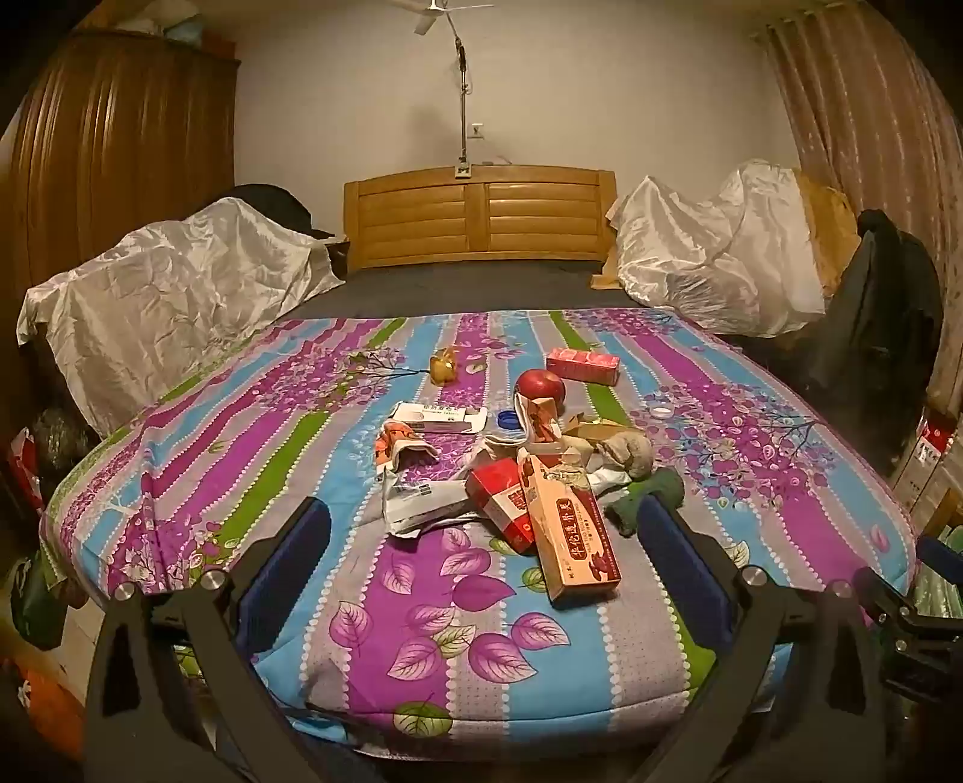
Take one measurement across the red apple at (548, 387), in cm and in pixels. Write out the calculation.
Actual size ≈ 7.2 cm
Endpoints: (518, 378), (565, 393)
Size in pixels = √((565 − 518)² + (393 − 378)²) = 49 px
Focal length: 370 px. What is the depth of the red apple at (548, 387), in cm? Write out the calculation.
Distance from the camera = focal length × actual size / size in pixels = 370 × 7.2 / 49 = 54.4 cm
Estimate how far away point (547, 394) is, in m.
0.518
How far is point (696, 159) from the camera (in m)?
1.552
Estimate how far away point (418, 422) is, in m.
0.497
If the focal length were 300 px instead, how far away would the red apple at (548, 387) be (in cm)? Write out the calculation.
Distance from the camera = focal length × actual size / size in pixels = 300 × 7.2 / 49 = 44.1 cm
